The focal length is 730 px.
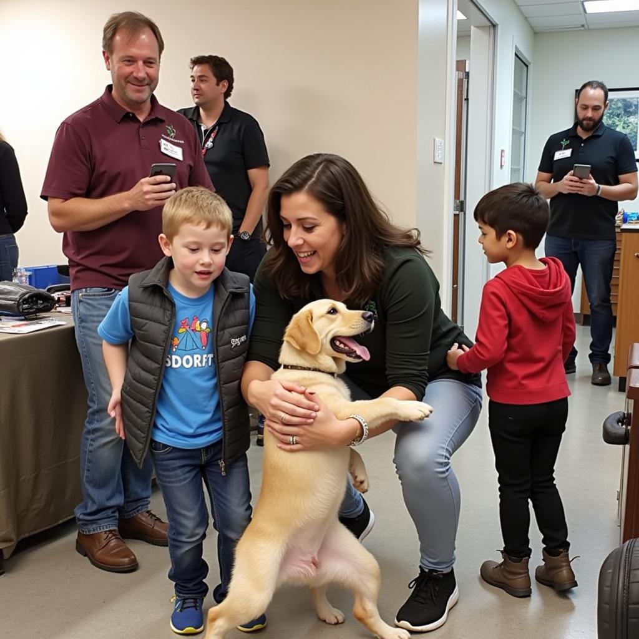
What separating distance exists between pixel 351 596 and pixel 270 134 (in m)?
2.53

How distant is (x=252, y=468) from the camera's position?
292cm

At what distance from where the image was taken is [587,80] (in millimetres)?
6750

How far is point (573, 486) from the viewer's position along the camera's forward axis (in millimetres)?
2744

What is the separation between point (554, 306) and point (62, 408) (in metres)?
1.53

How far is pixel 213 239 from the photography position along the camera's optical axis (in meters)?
1.76

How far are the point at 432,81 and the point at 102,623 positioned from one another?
2.79 metres

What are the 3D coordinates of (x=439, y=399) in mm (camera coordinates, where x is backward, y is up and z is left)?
(-1932, -211, -318)

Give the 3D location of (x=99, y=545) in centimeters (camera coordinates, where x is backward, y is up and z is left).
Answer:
(-221, -69, 67)

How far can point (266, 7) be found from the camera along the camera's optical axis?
369cm

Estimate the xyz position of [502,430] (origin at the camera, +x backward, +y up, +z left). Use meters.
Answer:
(-1.98, -0.30, -0.50)

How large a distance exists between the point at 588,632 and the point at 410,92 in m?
2.43

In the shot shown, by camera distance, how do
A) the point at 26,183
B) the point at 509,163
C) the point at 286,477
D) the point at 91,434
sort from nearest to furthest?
the point at 286,477 < the point at 91,434 < the point at 26,183 < the point at 509,163

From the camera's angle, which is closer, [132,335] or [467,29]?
[132,335]

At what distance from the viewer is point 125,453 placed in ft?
7.63

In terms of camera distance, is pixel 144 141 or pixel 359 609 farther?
pixel 144 141

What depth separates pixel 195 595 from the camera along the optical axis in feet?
6.13

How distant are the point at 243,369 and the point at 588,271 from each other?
3072 millimetres

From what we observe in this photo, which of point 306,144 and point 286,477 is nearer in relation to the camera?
point 286,477

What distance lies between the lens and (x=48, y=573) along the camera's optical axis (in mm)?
2168

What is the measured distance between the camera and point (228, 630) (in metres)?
1.65

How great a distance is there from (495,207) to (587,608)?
110cm

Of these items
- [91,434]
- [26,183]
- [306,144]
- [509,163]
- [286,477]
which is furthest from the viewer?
[509,163]
